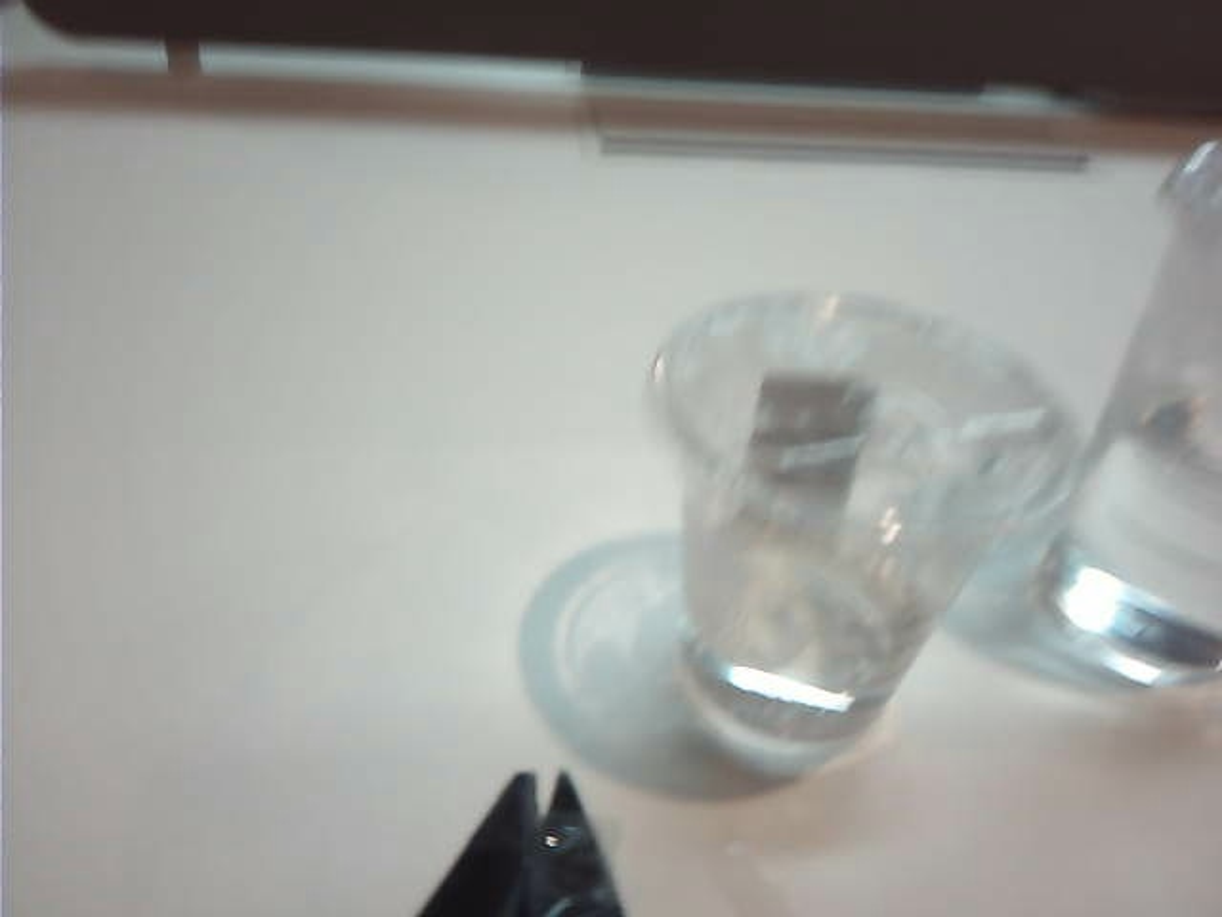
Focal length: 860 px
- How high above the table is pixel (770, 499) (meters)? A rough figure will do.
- Its height is 0.10 m.
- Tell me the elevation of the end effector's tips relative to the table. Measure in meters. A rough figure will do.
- The tips are 0.13 m up.
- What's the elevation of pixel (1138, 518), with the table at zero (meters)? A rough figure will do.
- Its height is 0.06 m.
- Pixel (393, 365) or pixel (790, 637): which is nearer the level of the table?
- Pixel (393, 365) is lower.
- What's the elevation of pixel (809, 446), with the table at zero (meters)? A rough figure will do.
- It's 0.09 m up.
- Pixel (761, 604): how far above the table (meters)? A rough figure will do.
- It's 0.07 m up.
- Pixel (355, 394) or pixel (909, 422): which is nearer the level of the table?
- It's pixel (355, 394).
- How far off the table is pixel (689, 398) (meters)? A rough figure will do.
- It's 0.10 m up.
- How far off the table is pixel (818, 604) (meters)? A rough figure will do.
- It's 0.07 m up.
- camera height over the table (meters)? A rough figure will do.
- It's 0.21 m up.
